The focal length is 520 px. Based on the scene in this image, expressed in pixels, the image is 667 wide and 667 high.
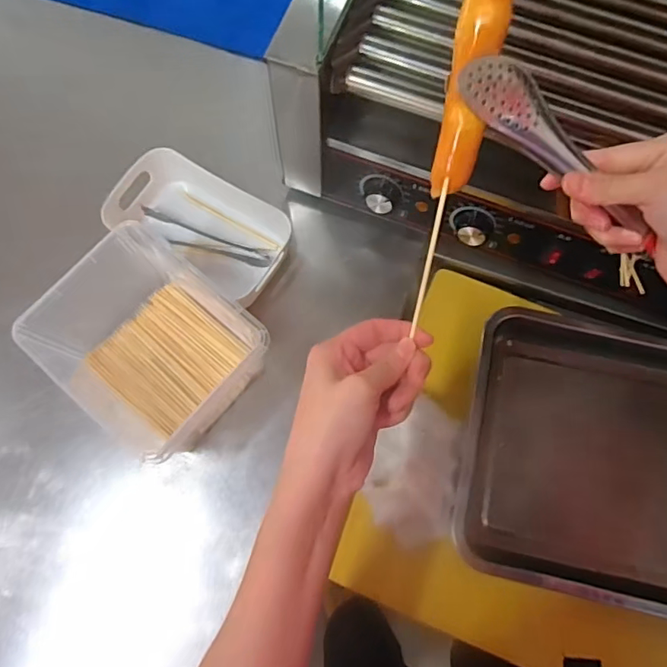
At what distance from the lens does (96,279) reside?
54.5cm

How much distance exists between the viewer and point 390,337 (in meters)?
0.331

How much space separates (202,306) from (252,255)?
0.280 ft

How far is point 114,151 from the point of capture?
708mm

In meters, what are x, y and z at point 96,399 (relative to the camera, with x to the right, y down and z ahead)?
(-0.257, 0.072, 0.565)

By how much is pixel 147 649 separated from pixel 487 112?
0.585 metres

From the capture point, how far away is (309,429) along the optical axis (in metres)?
0.298

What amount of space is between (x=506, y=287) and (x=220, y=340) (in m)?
0.358

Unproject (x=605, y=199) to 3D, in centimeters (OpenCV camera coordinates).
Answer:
(16.1, -7.9, 31.3)

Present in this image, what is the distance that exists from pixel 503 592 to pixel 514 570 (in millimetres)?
26

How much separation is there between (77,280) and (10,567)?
1.002 ft

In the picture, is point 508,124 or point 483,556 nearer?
point 508,124

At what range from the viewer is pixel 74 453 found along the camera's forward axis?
0.571 m

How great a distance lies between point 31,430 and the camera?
57.2cm

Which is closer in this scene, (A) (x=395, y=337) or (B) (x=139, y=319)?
(A) (x=395, y=337)

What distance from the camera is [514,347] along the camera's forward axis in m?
0.637

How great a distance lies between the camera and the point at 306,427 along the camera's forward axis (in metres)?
0.299

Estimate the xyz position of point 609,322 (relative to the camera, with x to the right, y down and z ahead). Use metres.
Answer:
(0.324, -0.013, 0.616)

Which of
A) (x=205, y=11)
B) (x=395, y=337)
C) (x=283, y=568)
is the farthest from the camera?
(x=205, y=11)

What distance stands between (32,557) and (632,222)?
2.046ft

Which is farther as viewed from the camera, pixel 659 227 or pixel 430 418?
pixel 430 418

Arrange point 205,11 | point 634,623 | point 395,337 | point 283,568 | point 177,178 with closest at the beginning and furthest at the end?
1. point 283,568
2. point 395,337
3. point 634,623
4. point 177,178
5. point 205,11

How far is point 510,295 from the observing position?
0.653m
